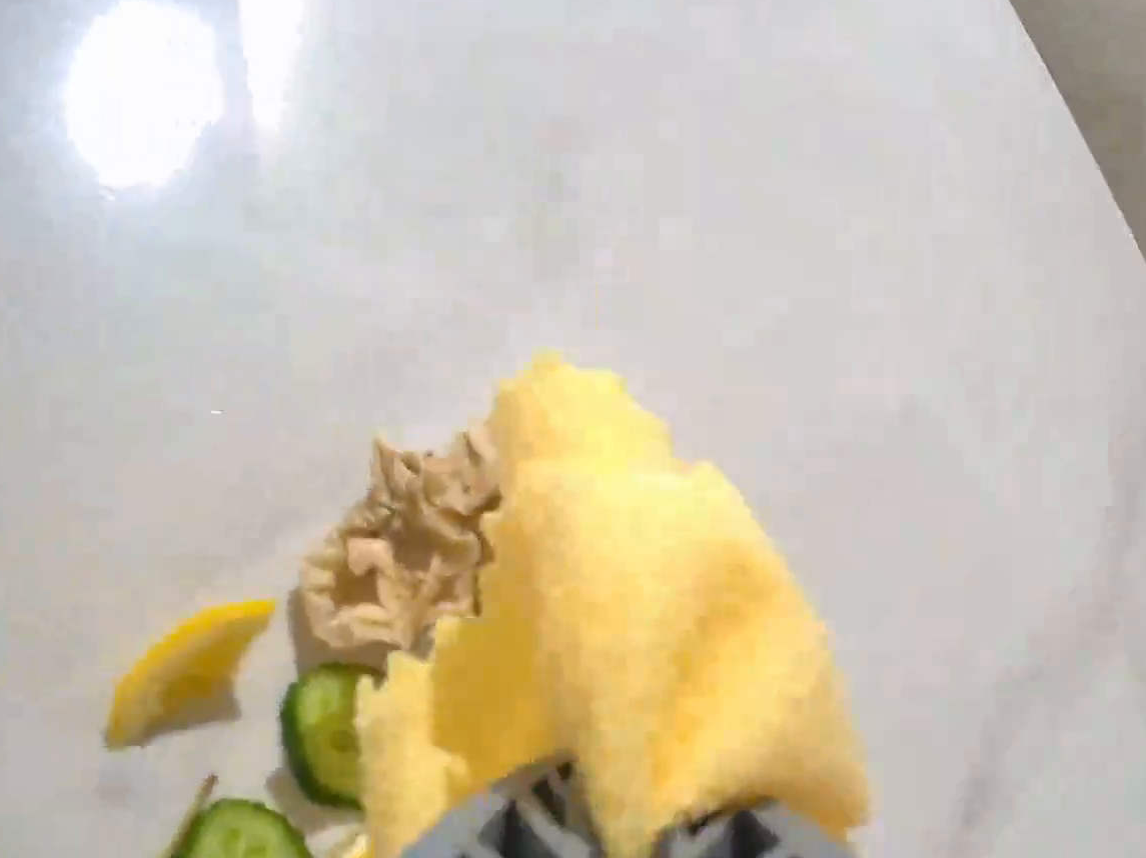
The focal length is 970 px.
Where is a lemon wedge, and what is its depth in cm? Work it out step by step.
Location: (192, 661)
Edges: (106, 729), (275, 603)
Size in the image = sqrt((275 - 106)^2 + (729 - 603)^2) = 211 px
True size: about 3.8 cm
Depth = focal length * true size / size in the image = 970 * 3.8 / 211 = 17.5 cm
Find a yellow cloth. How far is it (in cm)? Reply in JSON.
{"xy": [646, 640], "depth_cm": 10.1}
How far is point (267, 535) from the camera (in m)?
0.208
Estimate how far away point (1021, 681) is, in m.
0.379
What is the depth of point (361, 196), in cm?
26.7
